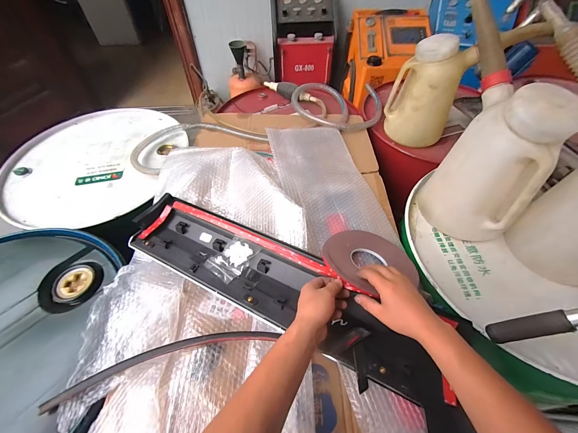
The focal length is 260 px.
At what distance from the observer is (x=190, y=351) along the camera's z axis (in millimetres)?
477

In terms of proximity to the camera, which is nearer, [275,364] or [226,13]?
[275,364]

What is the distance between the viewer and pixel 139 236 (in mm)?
627

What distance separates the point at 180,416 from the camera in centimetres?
42.9

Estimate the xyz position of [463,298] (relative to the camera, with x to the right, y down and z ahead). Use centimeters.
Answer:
(35.2, 16.5, 53.0)

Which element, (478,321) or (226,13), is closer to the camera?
(478,321)

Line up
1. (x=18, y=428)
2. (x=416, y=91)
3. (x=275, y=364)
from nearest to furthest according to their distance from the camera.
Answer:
(x=275, y=364) < (x=18, y=428) < (x=416, y=91)

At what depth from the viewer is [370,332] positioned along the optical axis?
46.4cm

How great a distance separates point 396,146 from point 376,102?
0.267 meters

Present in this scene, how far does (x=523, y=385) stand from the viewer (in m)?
0.549

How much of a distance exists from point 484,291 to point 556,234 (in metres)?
0.170

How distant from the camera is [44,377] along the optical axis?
498 millimetres

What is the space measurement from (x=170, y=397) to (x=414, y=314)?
41.9 centimetres

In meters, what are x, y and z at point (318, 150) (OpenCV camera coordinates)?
(0.090, -0.202, 0.809)

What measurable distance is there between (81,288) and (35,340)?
11.5cm

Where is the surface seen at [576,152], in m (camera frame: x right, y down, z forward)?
(0.782, -0.175, 0.715)

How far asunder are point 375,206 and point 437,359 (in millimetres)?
394

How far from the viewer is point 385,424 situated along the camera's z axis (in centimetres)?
40.2

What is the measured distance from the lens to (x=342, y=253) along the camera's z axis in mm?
551

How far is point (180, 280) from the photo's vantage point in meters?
0.564

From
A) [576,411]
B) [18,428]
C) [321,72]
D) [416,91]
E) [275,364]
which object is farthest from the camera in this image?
[321,72]

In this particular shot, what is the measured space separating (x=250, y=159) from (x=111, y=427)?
0.600 m

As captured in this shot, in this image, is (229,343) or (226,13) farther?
(226,13)
